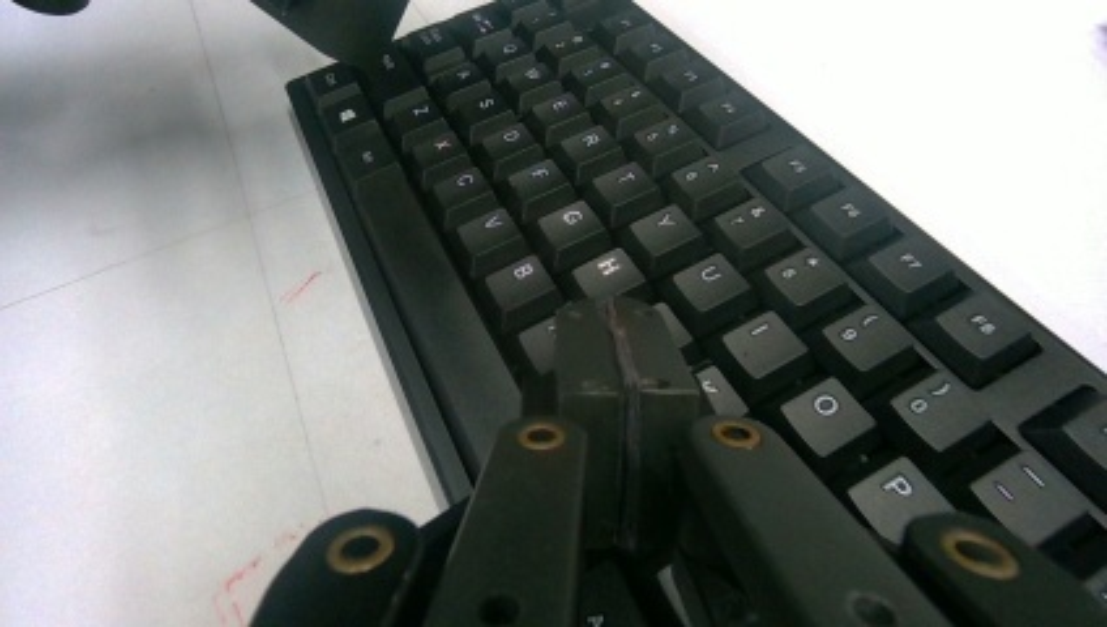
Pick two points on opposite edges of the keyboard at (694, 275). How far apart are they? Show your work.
Actual size ~ 17.5 cm
Edges: (335, 218), (1050, 332)
Size in pixels = sqrt((1050 - 335)**2 + (332 - 218)**2) = 724 px
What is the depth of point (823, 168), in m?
0.147
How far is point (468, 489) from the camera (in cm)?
9.7
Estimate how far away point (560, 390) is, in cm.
7.6
